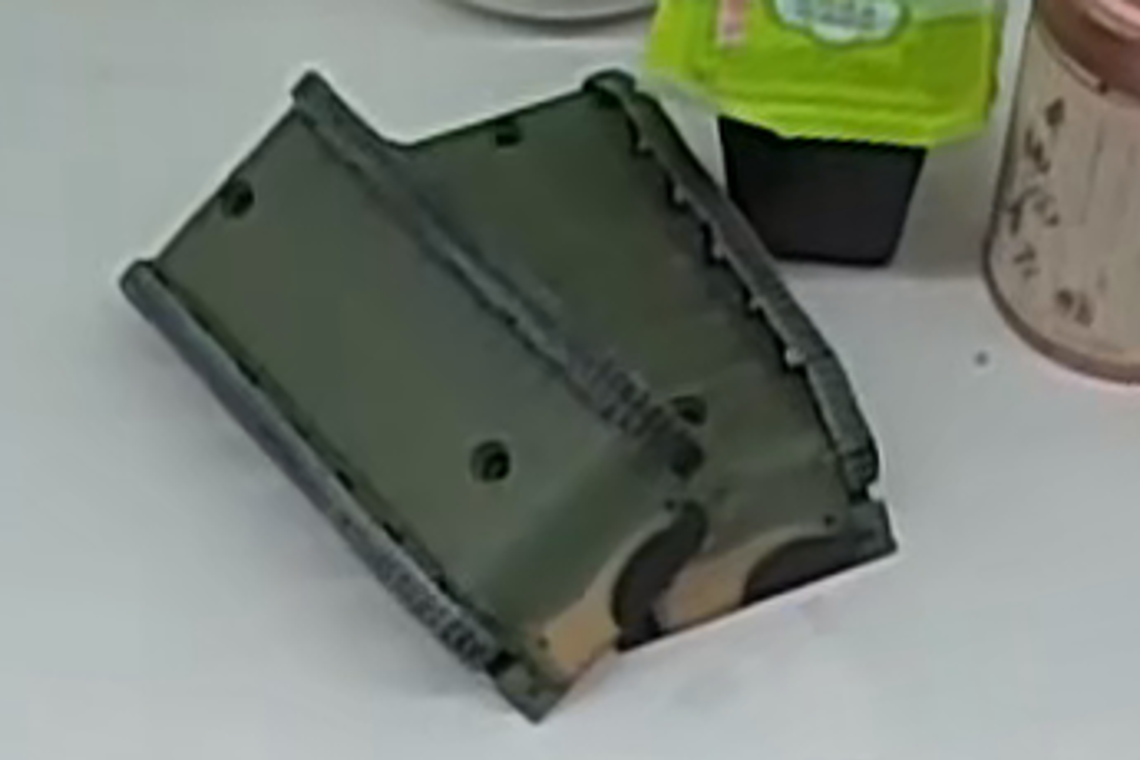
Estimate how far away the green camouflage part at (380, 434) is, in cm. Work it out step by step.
Opposite edges: (208, 197), (651, 621)
Physical size: about 8.6 cm
Apparent size = sqrt((651 - 208)^2 + (621 - 197)^2) = 613 px
Focal length: about 2330 px
Depth = focal length * physical size / apparent size = 2330 * 8.6 / 613 = 32.7 cm
